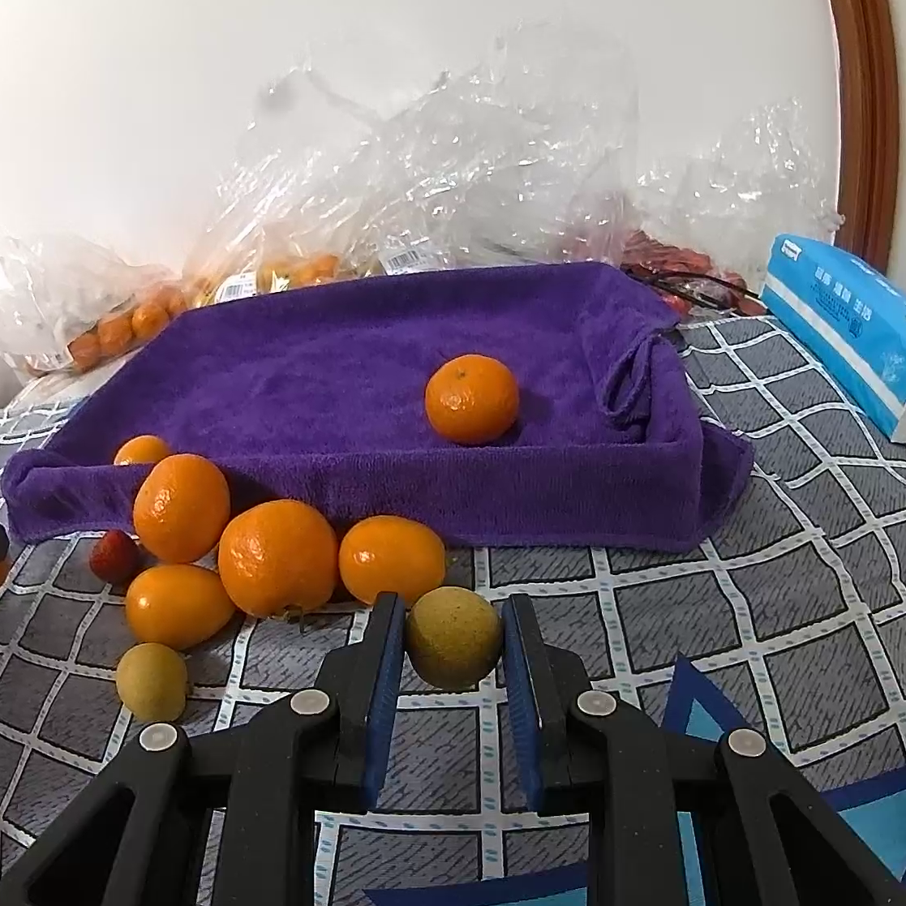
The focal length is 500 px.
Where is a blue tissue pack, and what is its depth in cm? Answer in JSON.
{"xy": [870, 339], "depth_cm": 18.8}
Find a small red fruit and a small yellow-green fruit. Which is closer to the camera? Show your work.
Small red fruit: pixel (113, 556), depth ~ 17.7 cm
Small yellow-green fruit: pixel (453, 637), depth ~ 10.6 cm
Depths: 10.6 < 17.7
Answer: small yellow-green fruit
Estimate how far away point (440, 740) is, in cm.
12.8
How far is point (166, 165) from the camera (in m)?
0.40
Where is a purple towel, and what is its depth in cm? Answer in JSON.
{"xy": [347, 367], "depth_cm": 29.5}
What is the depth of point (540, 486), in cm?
16.6
